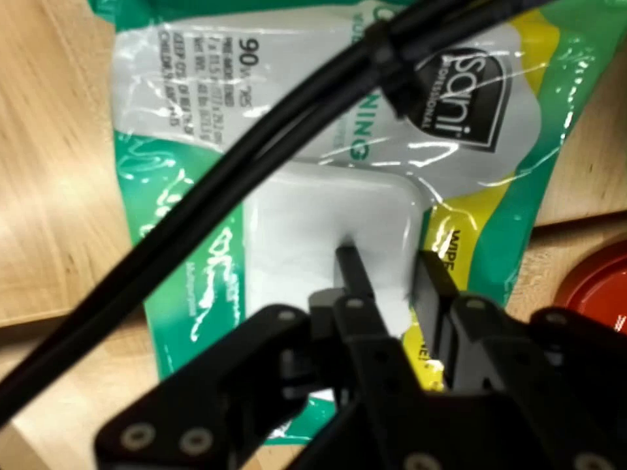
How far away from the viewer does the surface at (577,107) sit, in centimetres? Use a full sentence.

Relative to the camera, the surface at (577,107) sits at a depth of 15 centimetres.

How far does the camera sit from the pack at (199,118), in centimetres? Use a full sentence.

The pack at (199,118) sits 15 centimetres from the camera.

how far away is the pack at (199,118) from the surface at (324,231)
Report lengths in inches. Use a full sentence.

Going straight from the surface at (324,231) to the pack at (199,118) covers 2 inches.

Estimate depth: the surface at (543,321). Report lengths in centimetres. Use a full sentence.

In this image, the depth of the surface at (543,321) is roughly 12 centimetres.

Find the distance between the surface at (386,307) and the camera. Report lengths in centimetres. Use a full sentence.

The surface at (386,307) appears at a camera distance of 17 centimetres.

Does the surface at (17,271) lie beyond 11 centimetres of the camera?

Yes.

